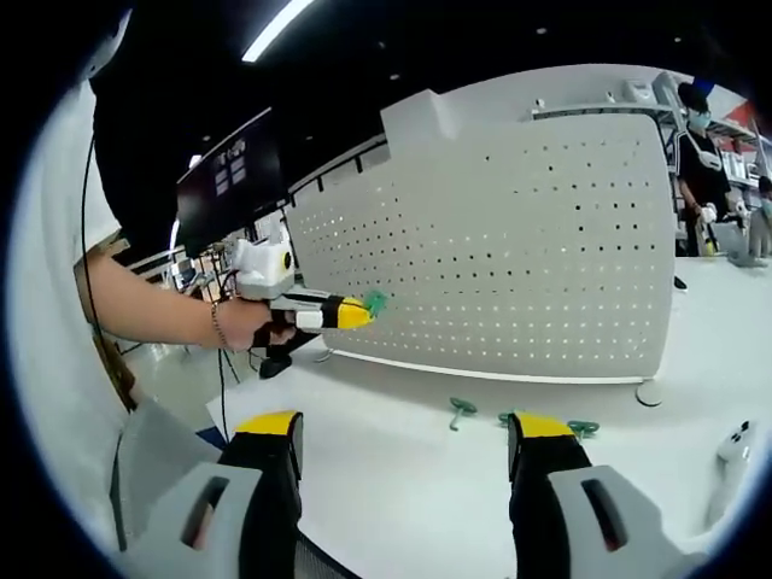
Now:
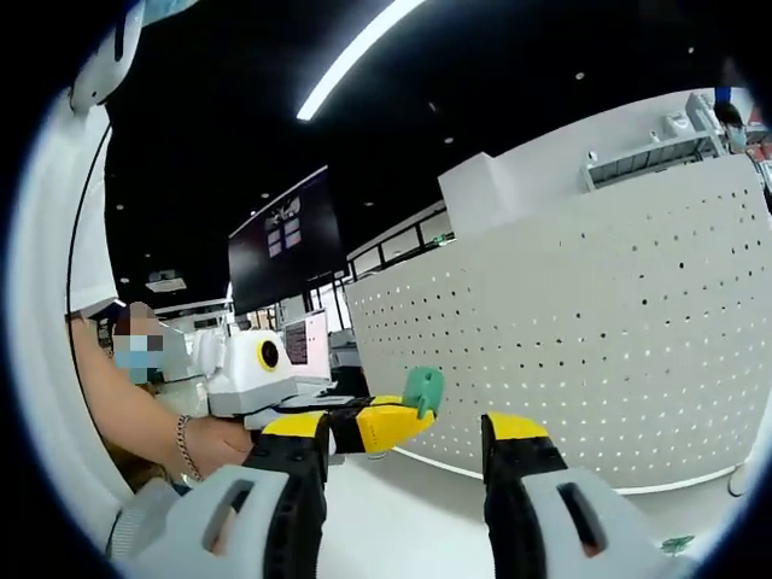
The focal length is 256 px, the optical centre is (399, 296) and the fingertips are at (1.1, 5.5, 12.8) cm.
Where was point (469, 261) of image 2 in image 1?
[401, 178]
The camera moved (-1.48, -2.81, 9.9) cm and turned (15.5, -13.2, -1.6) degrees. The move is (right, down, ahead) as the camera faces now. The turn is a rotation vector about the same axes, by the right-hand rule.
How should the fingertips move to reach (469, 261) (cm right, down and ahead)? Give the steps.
Match in image 1: (401, 178)
Lens distortion: too large to triangulate
Estimated depth ≈ 30.8 cm
Right of the camera ≈ 8.7 cm
Down from the camera ≈ -4.4 cm
Offset = (right, down, depth) - fingertips = (8.7, -4.4, 30.8) - (1.1, 5.5, 12.8) = (7.6, -9.9, 18.0) cm
Between the fingers? no
